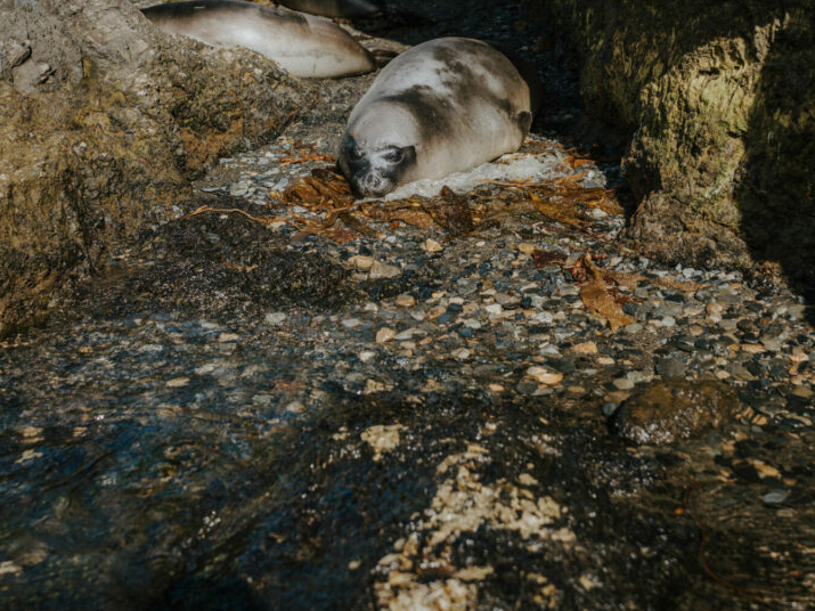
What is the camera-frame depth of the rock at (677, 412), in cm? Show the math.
Opposite edges: (613, 416), (740, 405)
Real size parallel to the image plane ≈ 38.4 cm
Size in the image = √((740 - 613)² + (416 - 405)²) = 127 px
Focal length ≈ 840 px
Distance from the camera = focal length · real size / size in the image = 840 · 38.4 / 127 = 254.0 cm
